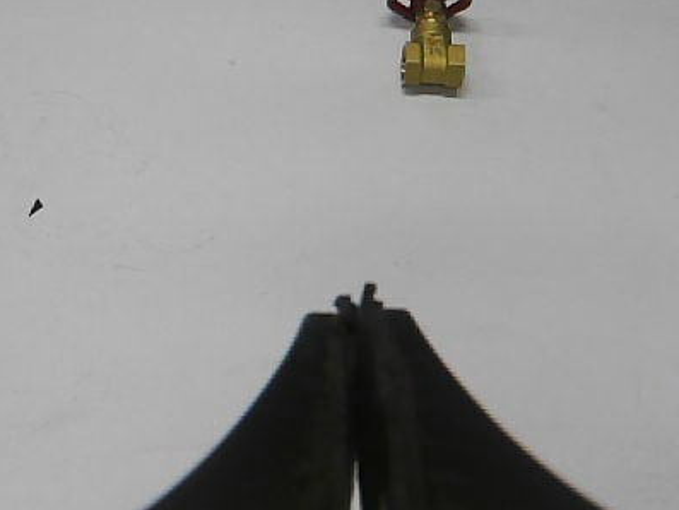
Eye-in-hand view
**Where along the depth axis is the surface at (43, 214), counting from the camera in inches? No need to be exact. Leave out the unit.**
16

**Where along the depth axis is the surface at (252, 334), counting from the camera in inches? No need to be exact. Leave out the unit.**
15

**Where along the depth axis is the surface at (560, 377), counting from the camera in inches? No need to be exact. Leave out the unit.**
15

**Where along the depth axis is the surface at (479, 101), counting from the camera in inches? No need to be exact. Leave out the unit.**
18

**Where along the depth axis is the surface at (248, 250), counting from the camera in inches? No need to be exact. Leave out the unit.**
16

